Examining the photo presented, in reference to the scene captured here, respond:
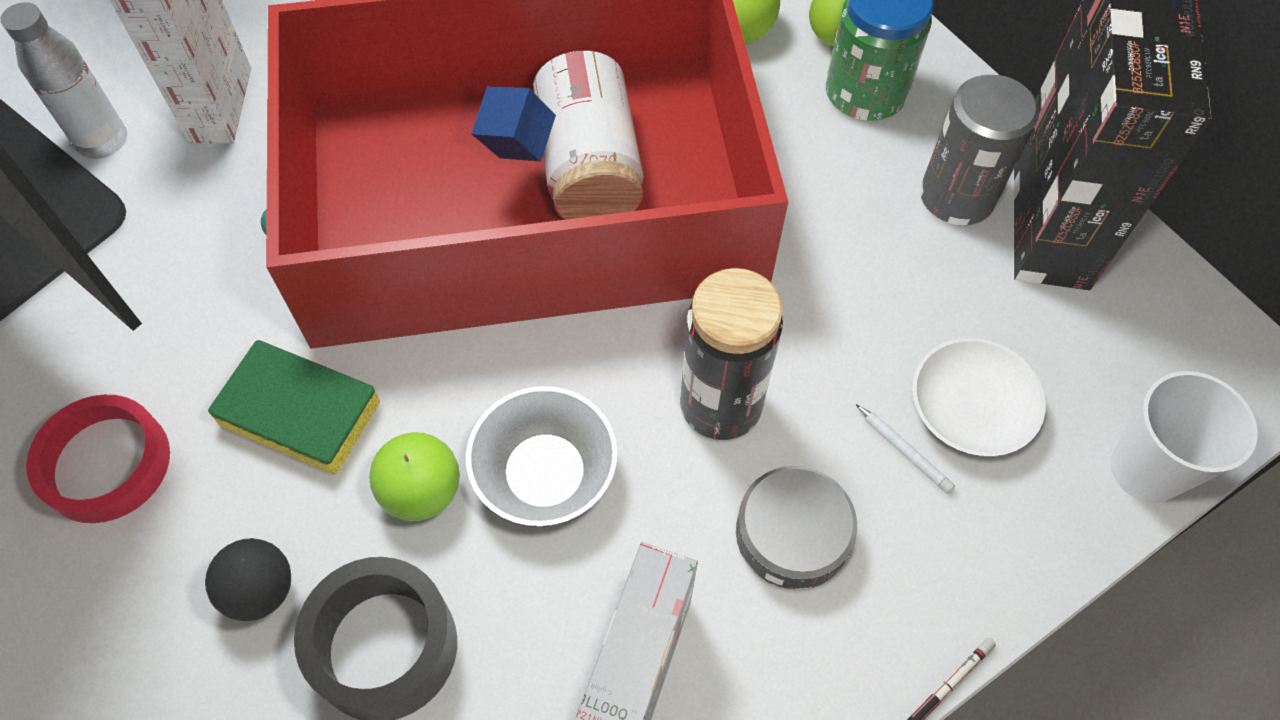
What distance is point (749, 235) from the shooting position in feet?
2.709

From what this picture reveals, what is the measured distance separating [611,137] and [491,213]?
13.1 cm

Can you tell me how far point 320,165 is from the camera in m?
0.954

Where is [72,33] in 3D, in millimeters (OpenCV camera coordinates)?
(-544, -313, 1031)

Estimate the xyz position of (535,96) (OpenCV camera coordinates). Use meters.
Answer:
(-0.084, -0.211, 0.863)

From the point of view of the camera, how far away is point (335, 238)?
3.009ft

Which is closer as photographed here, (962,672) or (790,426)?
(962,672)

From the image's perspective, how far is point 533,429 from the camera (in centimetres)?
82.9

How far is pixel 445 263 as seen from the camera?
2.607 feet

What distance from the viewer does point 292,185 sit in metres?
0.846

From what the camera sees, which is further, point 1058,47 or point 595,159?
point 1058,47

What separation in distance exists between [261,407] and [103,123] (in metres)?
0.324

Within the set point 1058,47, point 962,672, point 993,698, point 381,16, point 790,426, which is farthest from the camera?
point 993,698

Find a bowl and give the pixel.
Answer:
[979, 396]

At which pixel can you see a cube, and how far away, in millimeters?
[514, 123], 851 millimeters

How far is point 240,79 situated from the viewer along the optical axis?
0.983 meters

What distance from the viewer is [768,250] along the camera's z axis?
0.849 meters

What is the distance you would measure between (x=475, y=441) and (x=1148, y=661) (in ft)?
3.410

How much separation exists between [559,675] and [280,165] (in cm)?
43.0
